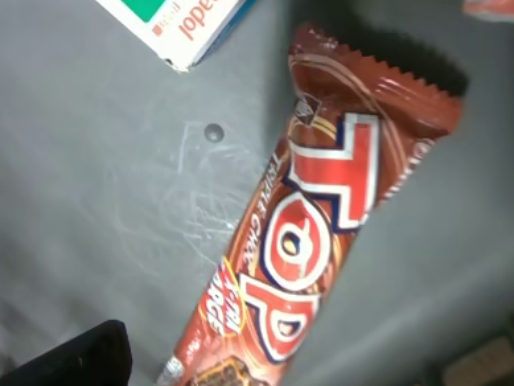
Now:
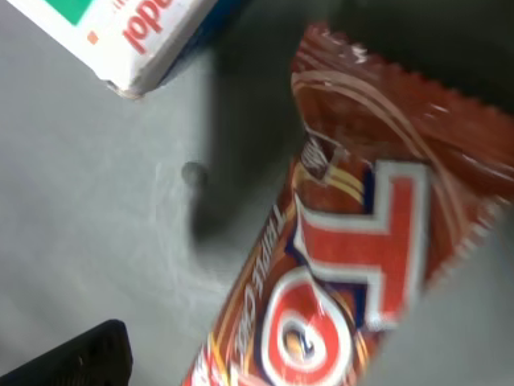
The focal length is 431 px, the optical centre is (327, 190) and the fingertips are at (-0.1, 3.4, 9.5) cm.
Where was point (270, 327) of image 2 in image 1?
[271, 237]
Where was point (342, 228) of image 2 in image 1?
[322, 156]
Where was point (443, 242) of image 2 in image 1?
[390, 167]
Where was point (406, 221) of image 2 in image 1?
[365, 152]
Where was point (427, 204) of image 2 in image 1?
[379, 141]
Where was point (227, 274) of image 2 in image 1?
[236, 212]
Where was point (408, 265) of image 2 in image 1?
[367, 182]
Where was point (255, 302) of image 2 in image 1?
[260, 221]
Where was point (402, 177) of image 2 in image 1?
[362, 123]
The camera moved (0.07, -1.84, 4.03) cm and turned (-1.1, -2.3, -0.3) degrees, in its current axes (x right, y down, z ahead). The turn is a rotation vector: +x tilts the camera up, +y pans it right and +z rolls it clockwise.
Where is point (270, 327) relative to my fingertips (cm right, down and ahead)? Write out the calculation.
In image 1: (271, 237)
Lens distortion: small
Without the rotation = (271, 237) rotated by (1.1, 2.3, 0.3) degrees = (288, 228)
Parallax in y = 228 − 327 = -99 px
Pixels from centre = 228 − 190 = 38 px
Depth = (focal length × move down − pixels from centre × move ahead) ÷ parallax = (431 × (-1.84) − 38 × 4.03) ÷ (-99) = (-793.04 − 153.14) ÷ (-99) = -946.18 ÷ (-99) = 9.6 cm
Right of the camera = (x − centre x) × depth ÷ focal length = (270 − 327) × 9.6 ÷ 431 = -1.3 cm
Down from the camera = (y − centre y) × depth ÷ focal length = (327 − 190) × 9.6 ÷ 431 = 3.1 cm
From the fingertips = (right, down, depth) − fingertips = (-1.3, 3.1, 9.6) − (-0.1, 3.4, 9.5) = (-1.2, -0.3, 0.1) cm
Between the fingers? yes
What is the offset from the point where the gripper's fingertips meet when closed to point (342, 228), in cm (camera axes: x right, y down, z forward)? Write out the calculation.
In image 1: (322, 156)
Lens distortion: small
Without the rotation = (322, 156) rotated by (1.1, 2.3, 0.3) degrees = (340, 148)
Parallax in y = 148 − 228 = -80 px
Pixels from centre = 148 − 190 = -42 px
Depth = (focal length × move down − pixels from centre × move ahead) ÷ parallax = (431 × (-1.84) − (-42) × 4.03) ÷ (-80) = (-793.04 − (-169.26)) ÷ (-80) = -623.78 ÷ (-80) = 7.8 cm
Right of the camera = (x − centre x) × depth ÷ focal length = (342 − 327) × 7.8 ÷ 431 = 0.3 cm
Down from the camera = (y − centre y) × depth ÷ focal length = (228 − 190) × 7.8 ÷ 431 = 0.7 cm
From the fingertips = (right, down, depth) − fingertips = (0.3, 0.7, 7.8) − (-0.1, 3.4, 9.5) = (0.4, -2.7, -1.7) cm
Between the fingers? no
